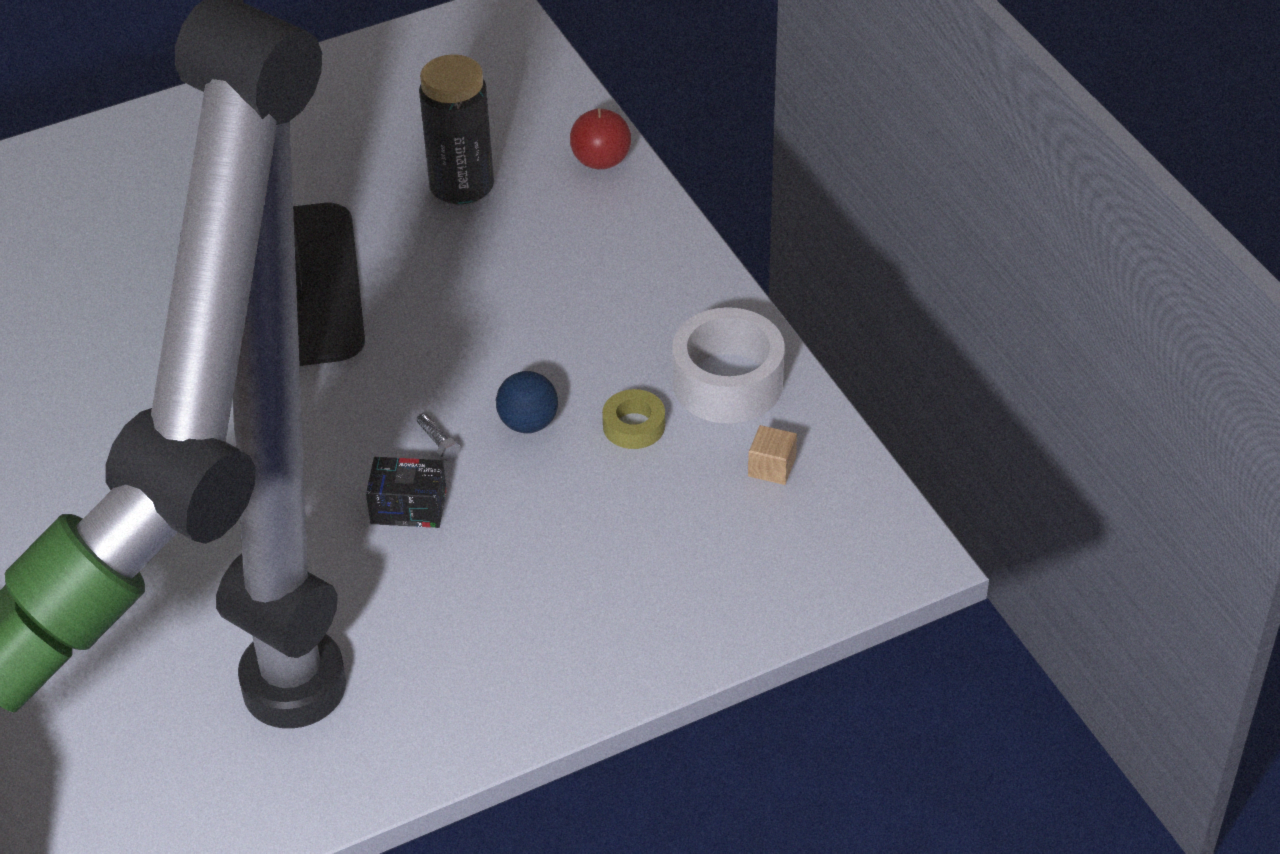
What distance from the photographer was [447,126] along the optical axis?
2.296 m

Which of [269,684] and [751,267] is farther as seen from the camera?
[751,267]

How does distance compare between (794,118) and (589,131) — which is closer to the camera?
(589,131)

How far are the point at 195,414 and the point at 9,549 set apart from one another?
2.079 feet

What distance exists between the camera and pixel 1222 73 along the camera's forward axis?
11.727 feet

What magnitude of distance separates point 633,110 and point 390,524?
1.570m

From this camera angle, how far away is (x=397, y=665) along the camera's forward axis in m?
1.983

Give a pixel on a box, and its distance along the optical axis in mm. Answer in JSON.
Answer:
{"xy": [406, 492], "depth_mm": 2058}

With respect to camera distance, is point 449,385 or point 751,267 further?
point 751,267

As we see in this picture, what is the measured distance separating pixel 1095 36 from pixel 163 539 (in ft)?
7.996

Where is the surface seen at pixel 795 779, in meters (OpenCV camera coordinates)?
(0.178, 0.404, 2.714)

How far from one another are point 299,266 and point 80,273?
0.730 feet

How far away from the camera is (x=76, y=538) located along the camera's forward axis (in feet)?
4.945

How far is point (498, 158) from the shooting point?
7.956 feet

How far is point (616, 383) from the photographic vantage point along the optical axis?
2.203 m

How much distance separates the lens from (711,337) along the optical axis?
7.238 feet

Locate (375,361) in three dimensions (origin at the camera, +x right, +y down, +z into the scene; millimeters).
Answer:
(-249, -62, 2228)

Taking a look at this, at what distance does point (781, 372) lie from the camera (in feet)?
7.104
